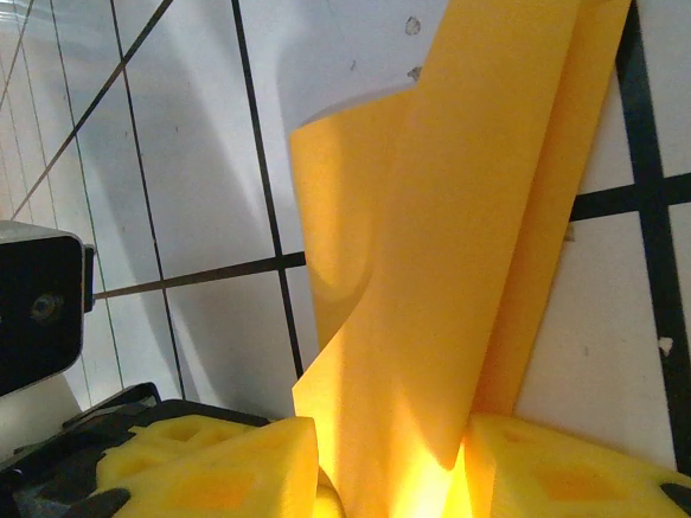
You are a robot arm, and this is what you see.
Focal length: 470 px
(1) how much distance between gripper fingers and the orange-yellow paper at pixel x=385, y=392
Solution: about 1 cm
